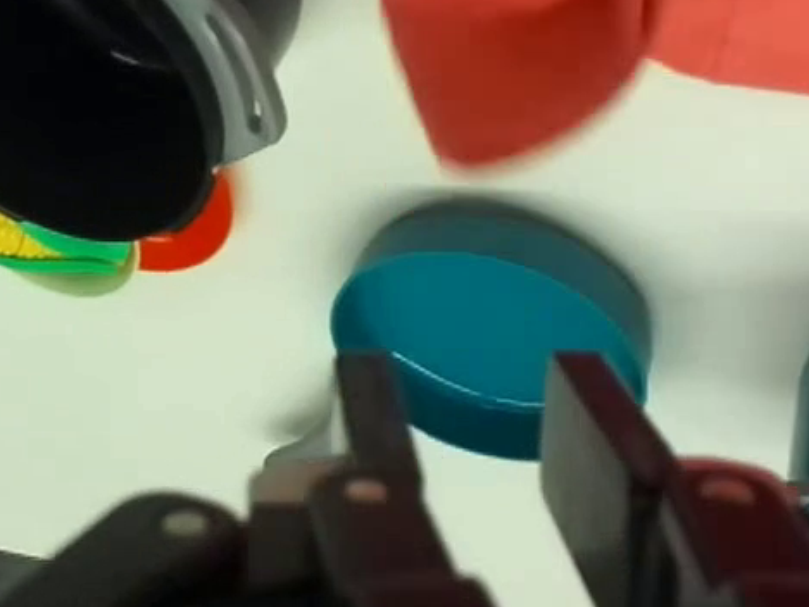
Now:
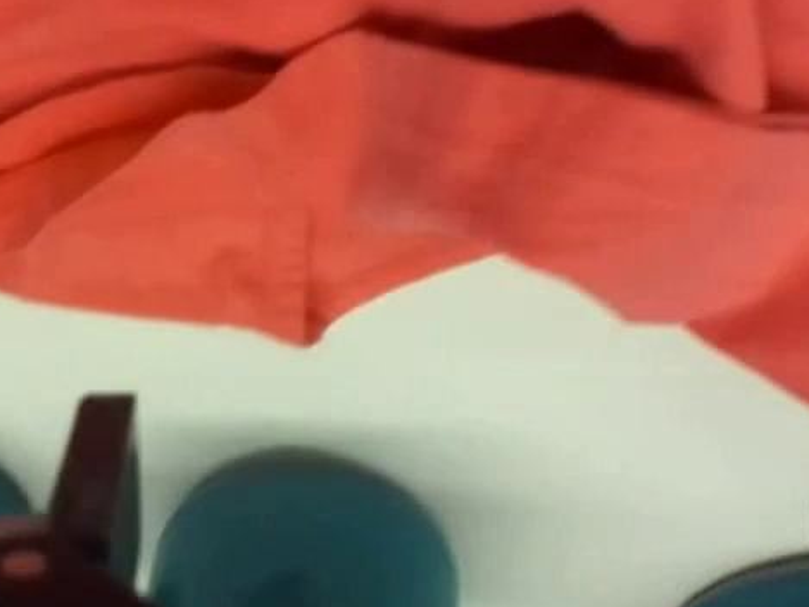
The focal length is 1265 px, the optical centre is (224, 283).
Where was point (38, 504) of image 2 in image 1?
[658, 311]
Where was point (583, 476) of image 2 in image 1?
out of view
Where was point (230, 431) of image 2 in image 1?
out of view
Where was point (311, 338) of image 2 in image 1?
out of view
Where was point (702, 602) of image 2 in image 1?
out of view
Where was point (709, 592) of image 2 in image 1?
out of view
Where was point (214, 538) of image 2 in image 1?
out of view
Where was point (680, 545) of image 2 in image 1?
out of view
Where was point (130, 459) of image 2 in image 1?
on the gripper
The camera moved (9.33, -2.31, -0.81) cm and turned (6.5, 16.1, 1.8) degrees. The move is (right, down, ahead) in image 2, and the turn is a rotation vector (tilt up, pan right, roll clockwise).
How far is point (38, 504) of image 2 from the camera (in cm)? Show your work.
In image 1: (658, 311)
Lens distortion: small
Without the rotation = (658, 311) rotated by (-6.5, -16.1, -1.8) degrees = (291, 443)
Parallax in x = 291 - 38 = 253 px
Pixels from centre = 291 - 224 = 67 px
Depth = (focal length × move right - pixels from centre × move ahead) / parallax = (1265 × 9.33 - 67 × (-0.81)) / 253 = (11802.45 - (-54.27)) / 253 = 11856.72 / 253 = 46.9 cm
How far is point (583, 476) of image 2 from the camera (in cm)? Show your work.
In image 1: out of view, so can't triangulate
Estimated depth ≈ 42.3 cm
